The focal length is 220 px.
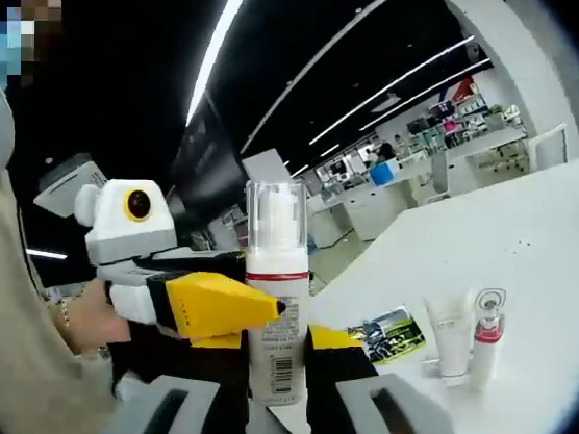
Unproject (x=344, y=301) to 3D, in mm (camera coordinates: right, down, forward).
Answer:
(172, 260, 631)

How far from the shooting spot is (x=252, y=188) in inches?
3.74

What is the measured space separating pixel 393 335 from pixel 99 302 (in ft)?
1.612

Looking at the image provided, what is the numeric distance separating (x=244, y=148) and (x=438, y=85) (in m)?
5.244

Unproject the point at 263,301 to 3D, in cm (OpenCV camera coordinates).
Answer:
(-0.9, 3.1, 7.6)

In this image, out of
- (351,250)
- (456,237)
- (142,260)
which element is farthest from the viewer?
(351,250)

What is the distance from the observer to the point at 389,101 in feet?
15.783

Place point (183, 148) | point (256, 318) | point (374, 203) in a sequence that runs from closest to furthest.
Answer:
point (256, 318)
point (183, 148)
point (374, 203)

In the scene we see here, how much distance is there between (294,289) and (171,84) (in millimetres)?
2532

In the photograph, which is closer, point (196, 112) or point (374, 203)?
point (196, 112)

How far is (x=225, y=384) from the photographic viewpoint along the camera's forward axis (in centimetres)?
5.6

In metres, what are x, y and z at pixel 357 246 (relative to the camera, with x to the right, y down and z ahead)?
(1.013, 0.422, 3.124)

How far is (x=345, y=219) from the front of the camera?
13.218 feet

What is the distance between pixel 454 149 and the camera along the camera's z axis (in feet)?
7.215

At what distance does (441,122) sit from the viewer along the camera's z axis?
12.089ft

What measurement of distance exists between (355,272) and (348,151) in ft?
17.890

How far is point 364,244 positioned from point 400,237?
229.2 cm

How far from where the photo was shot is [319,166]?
5760 mm

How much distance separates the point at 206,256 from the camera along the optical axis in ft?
0.481

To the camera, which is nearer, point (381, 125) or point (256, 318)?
point (256, 318)

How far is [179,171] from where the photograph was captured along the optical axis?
0.887 m

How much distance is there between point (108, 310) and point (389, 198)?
2836mm

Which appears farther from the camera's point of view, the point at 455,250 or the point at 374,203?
the point at 374,203
